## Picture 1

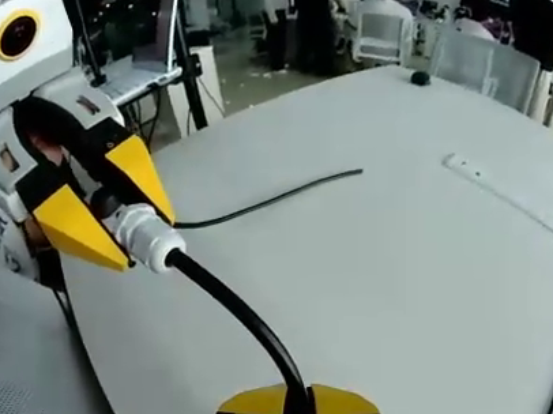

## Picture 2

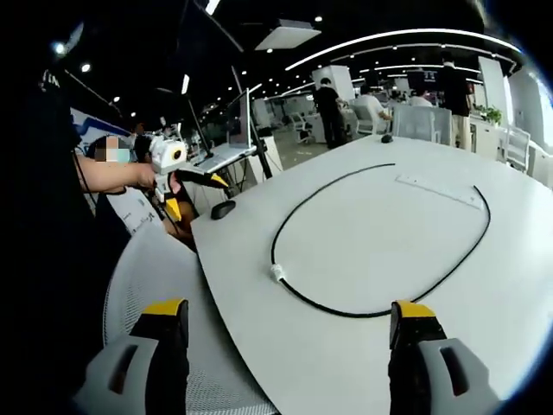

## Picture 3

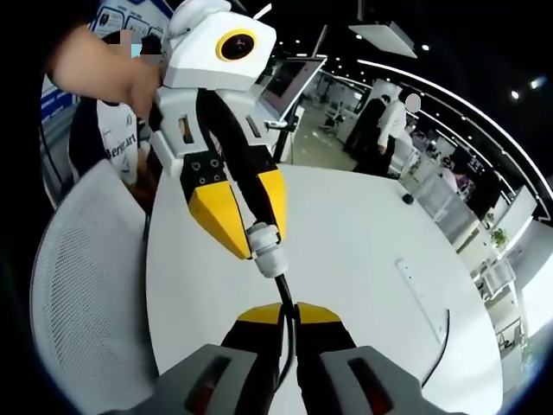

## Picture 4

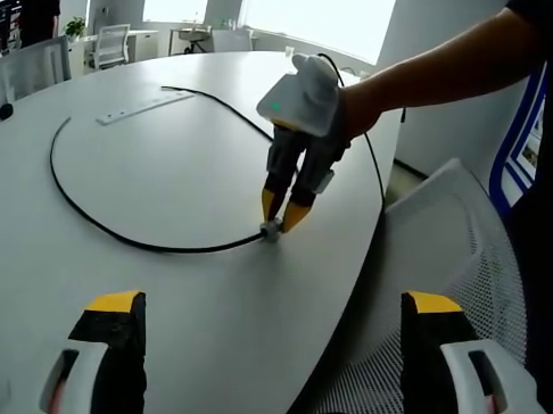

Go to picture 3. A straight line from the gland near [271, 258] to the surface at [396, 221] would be 648 millimetres long.
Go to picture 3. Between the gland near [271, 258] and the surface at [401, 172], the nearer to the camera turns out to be the gland near [271, 258].
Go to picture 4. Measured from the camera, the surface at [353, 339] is 231 millimetres away.
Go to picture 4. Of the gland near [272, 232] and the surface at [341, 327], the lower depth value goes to the surface at [341, 327].
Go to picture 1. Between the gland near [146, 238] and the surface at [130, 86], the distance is 525 millimetres.
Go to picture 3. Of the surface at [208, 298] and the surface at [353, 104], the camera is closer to the surface at [208, 298].
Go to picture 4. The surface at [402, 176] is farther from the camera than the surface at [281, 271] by 1944 millimetres.
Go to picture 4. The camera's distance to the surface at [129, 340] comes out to 66 millimetres.
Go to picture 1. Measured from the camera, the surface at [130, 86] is 488 millimetres away.
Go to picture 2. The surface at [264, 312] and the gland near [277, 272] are 70 millimetres apart.
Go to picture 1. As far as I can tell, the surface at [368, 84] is 751 millimetres from the camera.
